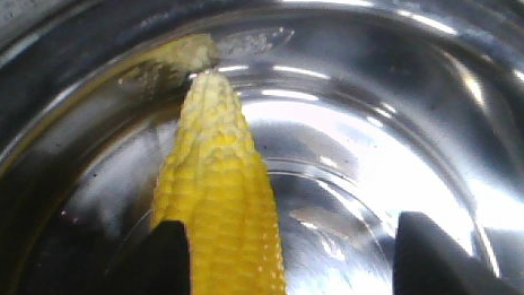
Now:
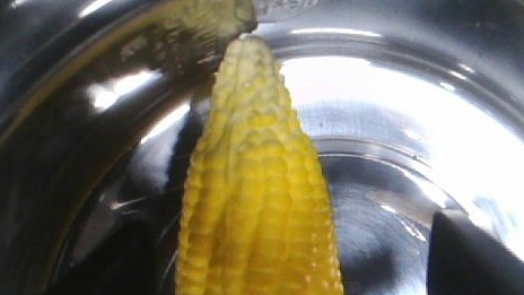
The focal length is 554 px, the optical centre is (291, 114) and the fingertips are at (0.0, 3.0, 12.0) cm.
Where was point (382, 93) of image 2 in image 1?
[317, 122]
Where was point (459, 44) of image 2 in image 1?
[379, 85]
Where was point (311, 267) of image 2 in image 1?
[262, 260]
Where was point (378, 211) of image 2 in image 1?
[310, 221]
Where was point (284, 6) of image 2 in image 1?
[246, 48]
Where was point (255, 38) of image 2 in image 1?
[218, 72]
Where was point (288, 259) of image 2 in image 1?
[244, 252]
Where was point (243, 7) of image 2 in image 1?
[212, 48]
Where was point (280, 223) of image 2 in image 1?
[238, 223]
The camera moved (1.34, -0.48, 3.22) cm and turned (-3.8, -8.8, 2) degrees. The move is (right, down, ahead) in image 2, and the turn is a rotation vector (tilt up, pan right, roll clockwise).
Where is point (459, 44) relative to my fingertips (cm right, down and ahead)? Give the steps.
In image 1: (379, 85)
Lens distortion: small, but the shift is too small to rely on once the turn is undone
Depth ≈ 15.2 cm
Right of the camera = (x - centre x) * depth / focal length = (459 - 291) * 15.2 / 554 = 4.6 cm
Down from the camera = (y - centre y) * depth / focal length = (44 - 114) * 15.2 / 554 = -1.9 cm
From the fingertips = (right, down, depth) - fingertips = (4.6, -1.9, 15.2) - (0.0, 3.0, 12.0) = (4.6, -4.9, 3.2) cm
Is that point where the fingertips would close? no
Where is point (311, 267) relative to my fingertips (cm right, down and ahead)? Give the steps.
In image 1: (262, 260)
Lens distortion: small
Corrected for the turn = (262, 260) rotated by (3.8, 8.8, -2) degrees = (352, 221)
Disparity in y = 221 - 267 = -46 px
Pixels from centre = 221 - 114 = 107 px
Depth = (focal length * move down - pixels from centre * move ahead) / disparity = (554 * (-0.48) - 107 * 3.22) / (-46) = (-265.92 - 344.54) / (-46) = -610.46 / (-46) = 13.3 cm
Right of the camera = (x - centre x) * depth / focal length = (311 - 291) * 13.3 / 554 = 0.5 cm
Down from the camera = (y - centre y) * depth / focal length = (267 - 114) * 13.3 / 554 = 3.7 cm
From the fingertips = (right, down, depth) - fingertips = (0.5, 3.7, 13.3) - (0.0, 3.0, 12.0) = (0.5, 0.7, 1.3) cm
Is that point where the fingertips would close? maybe
